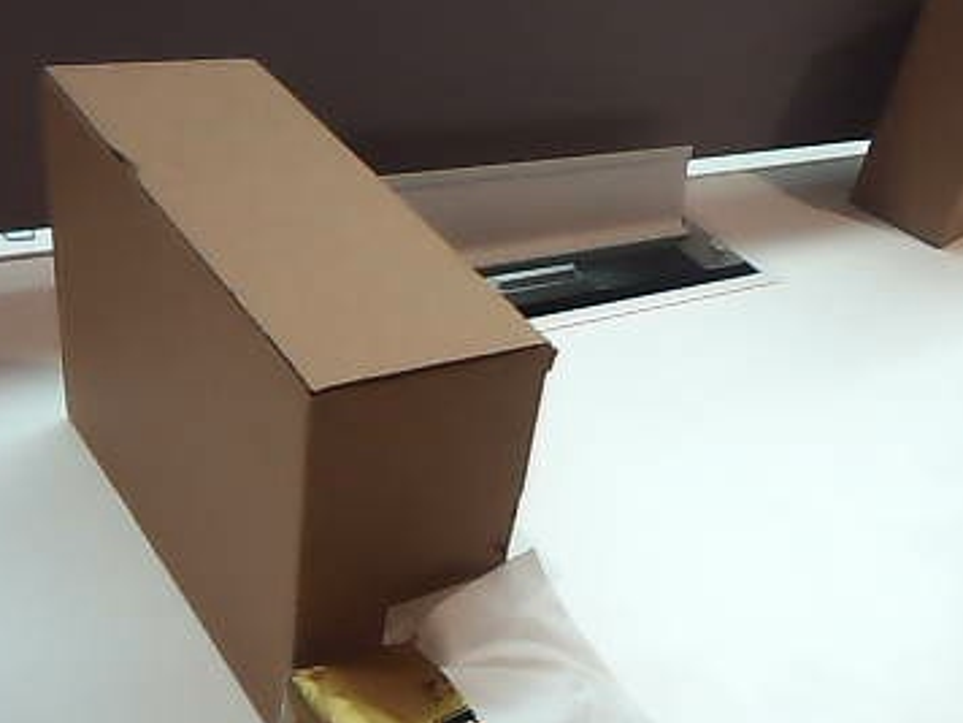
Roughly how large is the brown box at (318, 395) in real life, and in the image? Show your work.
Physical size ≈ 25.4 cm
Opposite edges: (109, 66), (440, 587)
Size in the image = √((440 - 109)² + (587 - 66)²) = 617 px
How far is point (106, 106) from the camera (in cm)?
47.5
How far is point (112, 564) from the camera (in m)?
0.530
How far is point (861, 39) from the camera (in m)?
1.028
